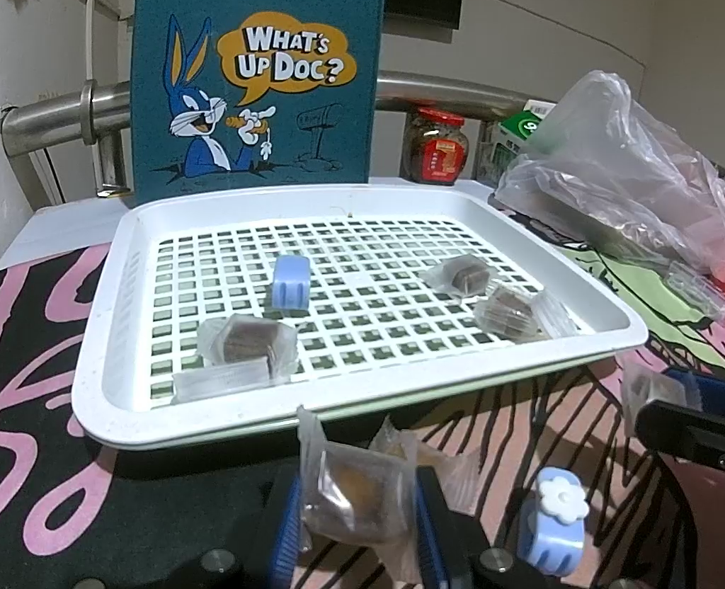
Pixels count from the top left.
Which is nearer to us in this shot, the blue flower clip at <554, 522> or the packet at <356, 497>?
packet
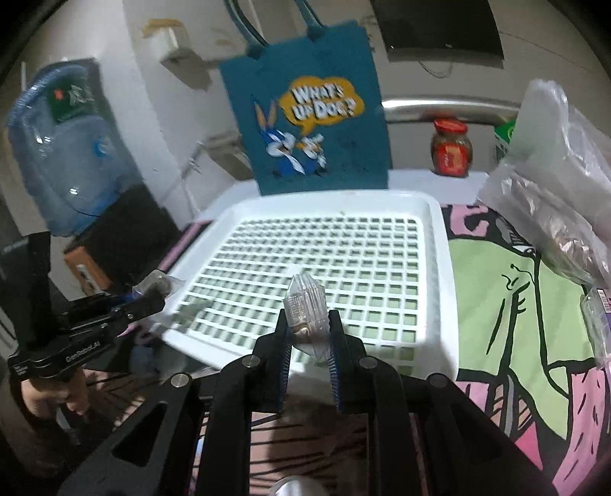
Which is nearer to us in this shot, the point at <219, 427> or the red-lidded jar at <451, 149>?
point at <219, 427>
